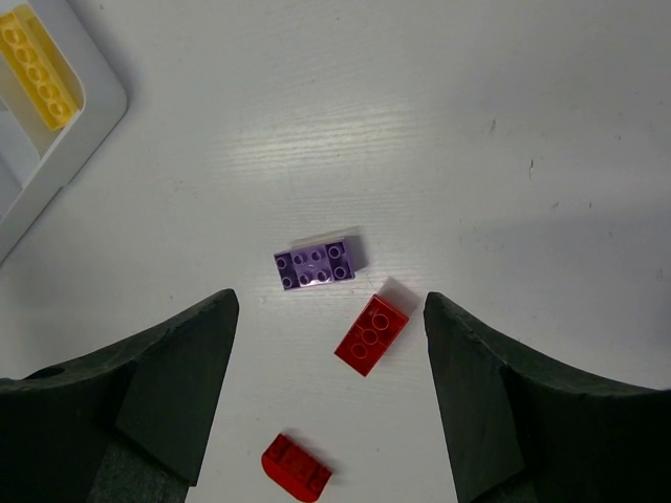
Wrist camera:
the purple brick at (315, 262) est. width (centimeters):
3.1
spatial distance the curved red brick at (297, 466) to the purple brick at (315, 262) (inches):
7.9
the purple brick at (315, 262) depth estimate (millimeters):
321
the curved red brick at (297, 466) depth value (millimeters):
380
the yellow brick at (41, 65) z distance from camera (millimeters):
363
